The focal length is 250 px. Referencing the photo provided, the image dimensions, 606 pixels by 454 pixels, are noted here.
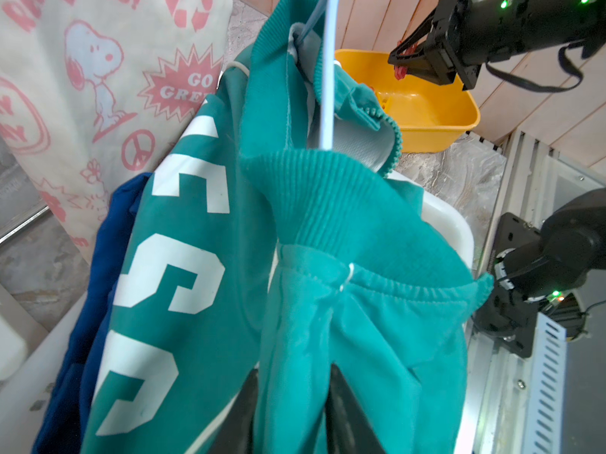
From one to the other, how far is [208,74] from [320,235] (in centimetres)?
15.5

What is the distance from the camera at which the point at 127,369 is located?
0.115 meters

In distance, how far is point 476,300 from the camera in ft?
0.334

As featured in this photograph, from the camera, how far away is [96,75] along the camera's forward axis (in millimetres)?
126

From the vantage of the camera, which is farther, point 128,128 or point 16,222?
point 16,222

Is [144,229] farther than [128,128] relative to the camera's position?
No

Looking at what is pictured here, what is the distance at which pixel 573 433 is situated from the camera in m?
0.294

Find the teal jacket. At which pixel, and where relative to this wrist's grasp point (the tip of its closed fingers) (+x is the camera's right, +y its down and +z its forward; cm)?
(330, 235), offset (1.2, -5.0, -0.8)

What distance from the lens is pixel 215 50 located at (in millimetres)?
168

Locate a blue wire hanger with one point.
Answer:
(328,78)

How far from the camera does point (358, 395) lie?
0.329 ft

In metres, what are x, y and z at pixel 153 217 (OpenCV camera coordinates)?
(-0.084, -0.005, 0.140)

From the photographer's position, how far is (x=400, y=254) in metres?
0.095

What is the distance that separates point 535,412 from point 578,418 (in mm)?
56

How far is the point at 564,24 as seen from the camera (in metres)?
0.238

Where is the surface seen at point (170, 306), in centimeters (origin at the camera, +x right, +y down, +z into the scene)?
(-7.0, 4.0, 13.1)

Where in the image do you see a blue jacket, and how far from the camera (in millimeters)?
(114,256), 165 millimeters

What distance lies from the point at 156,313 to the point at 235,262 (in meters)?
0.046

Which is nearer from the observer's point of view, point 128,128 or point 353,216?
point 353,216

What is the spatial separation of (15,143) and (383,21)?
1.974 feet
